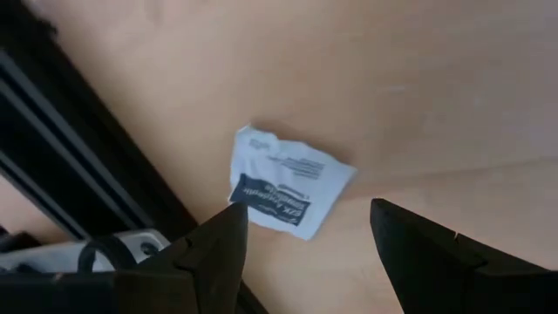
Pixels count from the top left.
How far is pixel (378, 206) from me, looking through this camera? about 3.9 inches
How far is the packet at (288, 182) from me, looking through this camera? about 5.0 inches
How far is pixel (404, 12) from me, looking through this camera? about 3.2 inches
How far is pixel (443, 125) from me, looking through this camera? about 3.9 inches
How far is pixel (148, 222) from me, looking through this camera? about 5.6 inches
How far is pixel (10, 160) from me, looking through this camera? about 5.3 inches
